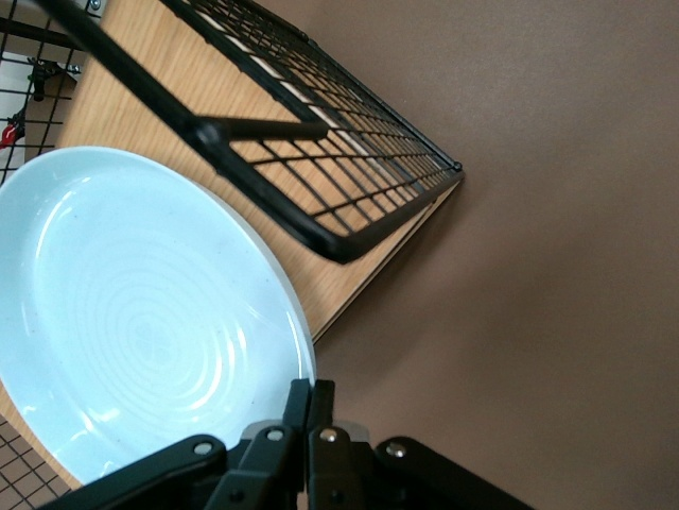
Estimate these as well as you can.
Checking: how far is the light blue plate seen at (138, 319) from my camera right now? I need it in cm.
20.1 centimeters
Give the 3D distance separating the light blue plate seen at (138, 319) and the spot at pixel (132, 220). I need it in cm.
5.1 centimeters
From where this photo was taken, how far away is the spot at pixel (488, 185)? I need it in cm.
28.8 centimeters
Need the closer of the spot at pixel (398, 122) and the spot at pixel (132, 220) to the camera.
the spot at pixel (132, 220)
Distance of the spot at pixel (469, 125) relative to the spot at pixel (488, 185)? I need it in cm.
4.3 centimeters
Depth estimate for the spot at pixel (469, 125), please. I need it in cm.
28.4 centimeters
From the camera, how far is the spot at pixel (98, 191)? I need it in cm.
18.2 centimeters
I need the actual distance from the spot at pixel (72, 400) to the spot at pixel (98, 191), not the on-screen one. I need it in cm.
12.5 centimeters
